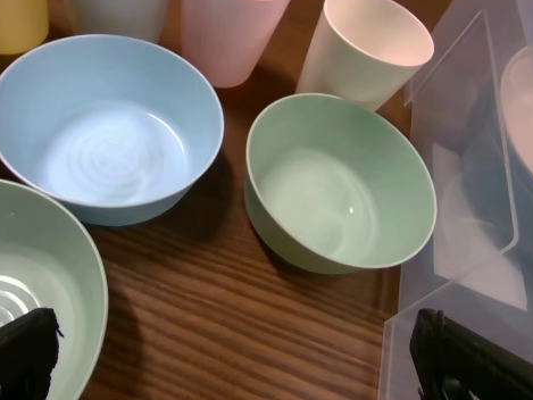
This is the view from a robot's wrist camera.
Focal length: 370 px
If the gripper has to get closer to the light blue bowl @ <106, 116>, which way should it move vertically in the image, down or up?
Up.

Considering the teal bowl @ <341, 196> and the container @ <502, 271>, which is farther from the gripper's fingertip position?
The teal bowl.

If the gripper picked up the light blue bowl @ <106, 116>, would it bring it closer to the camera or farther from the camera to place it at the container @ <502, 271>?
Closer.

